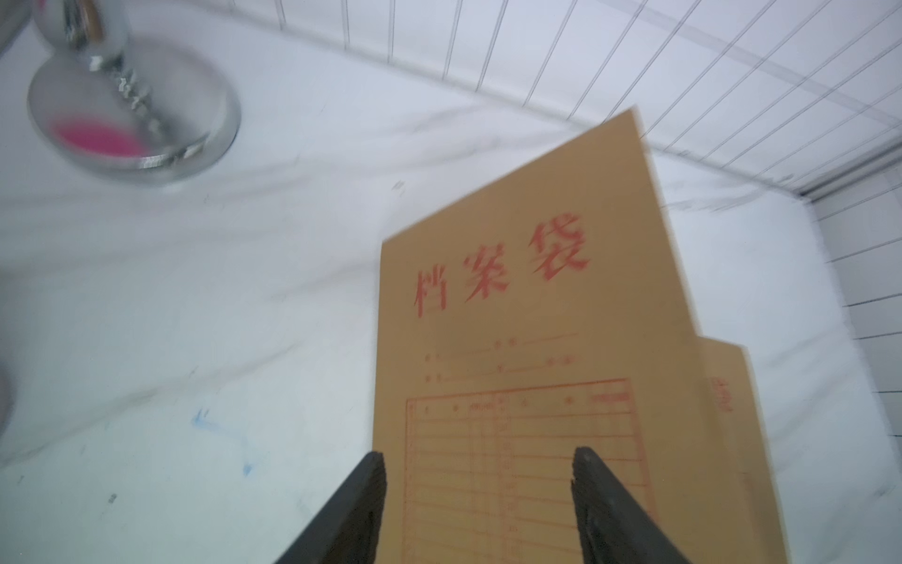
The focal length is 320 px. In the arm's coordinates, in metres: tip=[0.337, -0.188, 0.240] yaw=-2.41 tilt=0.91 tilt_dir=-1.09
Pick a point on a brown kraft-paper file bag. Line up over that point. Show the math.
Brown kraft-paper file bag: pixel (540, 353)
Spot straight below the gripper: (400, 441)
Offset right in the image: about 0.067 m
Offset up in the image: about 0.048 m
Image right, in the arm's axes = (cos(yaw), sin(yaw)) = (cos(-2.41), sin(-2.41)) = (-0.744, -0.668)
Image up, in the arm's axes = (-sin(yaw), cos(yaw)) = (0.668, -0.744)
Move = offset right * image right + offset up * image up = 0.067 * (-0.744, -0.668) + 0.048 * (0.668, -0.744) = (-0.018, -0.080) m
Target = tip + move = (0.337, -0.188) + (-0.018, -0.080) = (0.319, -0.268) m
Length of the move = sqrt((-0.018)^2 + (-0.080)^2) = 0.082 m
Already lined up (within 0.02 m)? 0.082 >= 0.02, so no
